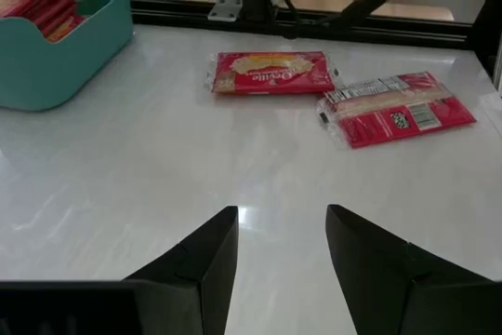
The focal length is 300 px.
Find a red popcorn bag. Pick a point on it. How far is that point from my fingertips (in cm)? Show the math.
Where the fingertips would meet: pixel (283, 223), depth ≈ 11.0 cm
Red popcorn bag: pixel (386, 110), depth ≈ 36.4 cm
Ahead = object depth − fingertip depth = 36.4 − 11.0 = 25.4 cm
Right of the fingertips ≈ 14.9 cm
Down from the fingertips ≈ -9.2 cm
Distance = √(ahead² + right² + down²) = √(25.4² + 14.9² + (-9.2)²) = 30.9 cm
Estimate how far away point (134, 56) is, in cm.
47.0
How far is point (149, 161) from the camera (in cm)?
33.2
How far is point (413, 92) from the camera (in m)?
0.382
